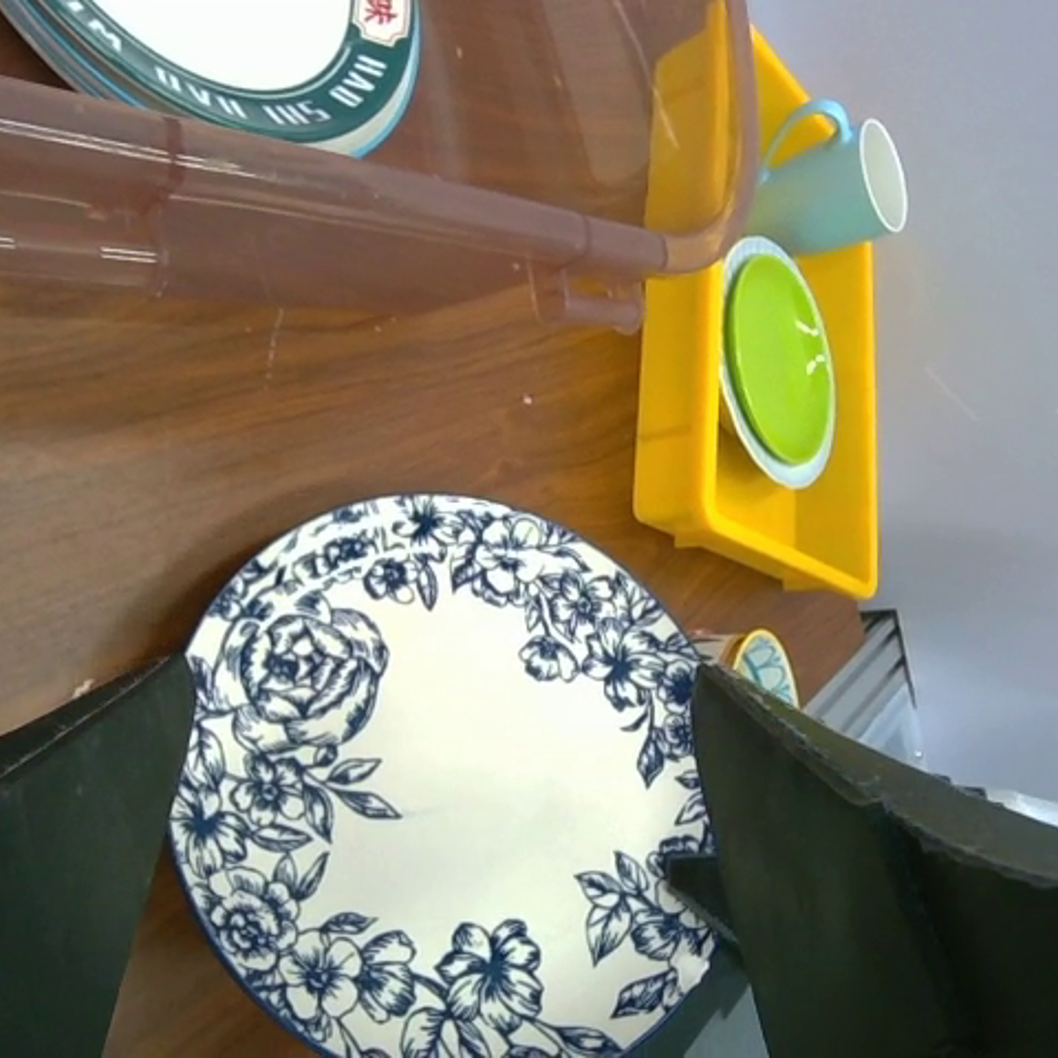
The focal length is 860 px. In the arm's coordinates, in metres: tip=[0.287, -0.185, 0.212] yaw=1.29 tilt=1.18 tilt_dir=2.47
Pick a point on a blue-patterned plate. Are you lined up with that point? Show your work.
Blue-patterned plate: pixel (439, 792)
Going straight down, the gripper lands at: (55, 686)
Offset right in the image ≈ 0.112 m
Offset up in the image ≈ -0.036 m
Image right, in the arm's axes = (cos(yaw), sin(yaw)) = (cos(1.29), sin(1.29)) = (0.277, 0.961)
Image up, in the arm's axes = (-sin(yaw), cos(yaw)) = (-0.961, 0.277)
Move = offset right × image right + offset up × image up = 0.112 × (0.277, 0.961) + (-0.036) × (-0.961, 0.277) = (0.066, 0.098) m
Goal = tip + move = (0.287, -0.185) + (0.066, 0.098) = (0.353, -0.087) m
Distance to move = √(0.066² + 0.098²) = 0.118 m
Lined up (within 0.02 m)? 0.118 ≥ 0.02, so no
